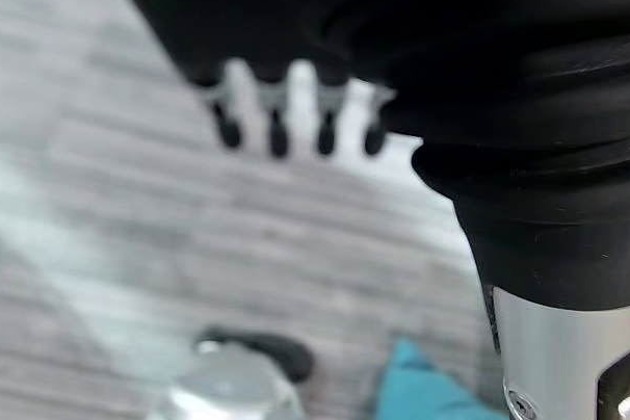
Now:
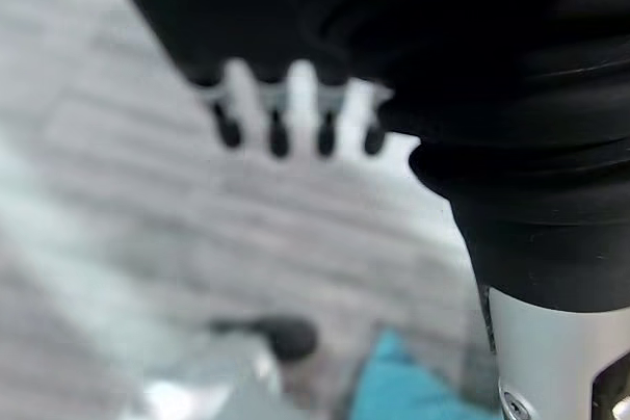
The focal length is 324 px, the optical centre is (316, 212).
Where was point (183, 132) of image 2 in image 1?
[188, 147]
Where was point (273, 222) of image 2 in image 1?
[283, 234]
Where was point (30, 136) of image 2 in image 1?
[33, 157]
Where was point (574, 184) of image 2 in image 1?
on the gripper
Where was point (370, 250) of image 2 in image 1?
[380, 257]
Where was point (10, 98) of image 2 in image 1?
[11, 118]
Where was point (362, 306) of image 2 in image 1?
[375, 315]
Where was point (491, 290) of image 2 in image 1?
on the gripper
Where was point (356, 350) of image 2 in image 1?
[371, 360]
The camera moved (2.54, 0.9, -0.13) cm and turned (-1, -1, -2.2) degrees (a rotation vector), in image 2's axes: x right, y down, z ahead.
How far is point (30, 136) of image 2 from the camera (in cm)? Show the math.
Match in image 1: (33, 157)
Lens distortion: small
Without the rotation = (33, 157) rotated by (1, 1, 2.2) degrees = (44, 141)
Disparity in x = 44 - 30 = 14 px
Pixels from centre = 44 - 316 = -272 px
Depth = (focal length * move right - pixels from centre * move ahead) / disparity = (324 * 2.54 - (-272) * (-0.13)) / 14 = (822.96 - 35.36) / 14 = 787.6 / 14 = 56.3 cm
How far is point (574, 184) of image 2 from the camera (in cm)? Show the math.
Match in image 1: it moves with the camera, so can't triangulate
Depth by eye ≈ 6.8 cm
